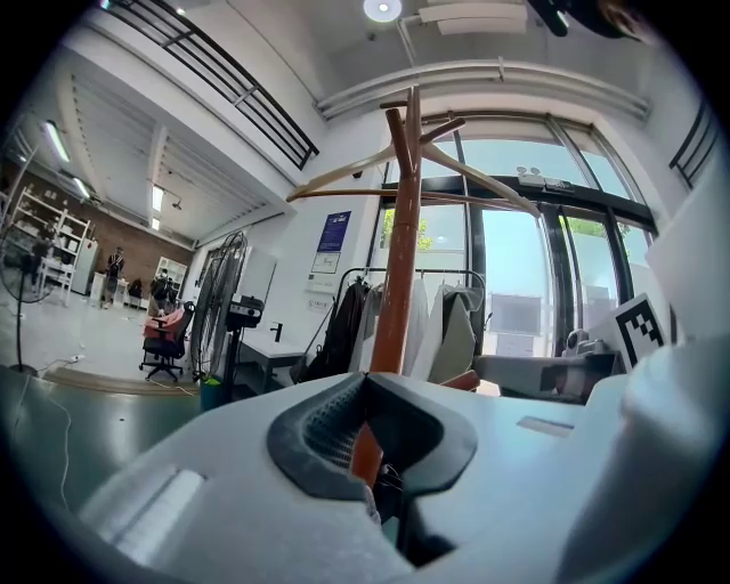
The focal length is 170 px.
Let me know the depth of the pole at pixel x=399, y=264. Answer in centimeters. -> Estimated at 17.6 cm.
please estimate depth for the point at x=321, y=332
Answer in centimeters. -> That's 137.4 cm.
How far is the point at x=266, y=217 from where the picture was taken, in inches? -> It's 91.4 in away.
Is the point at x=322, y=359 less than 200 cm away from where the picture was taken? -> Yes
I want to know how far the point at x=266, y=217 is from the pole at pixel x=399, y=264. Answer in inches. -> Estimated: 112.7 in.
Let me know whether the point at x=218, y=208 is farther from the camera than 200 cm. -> Yes
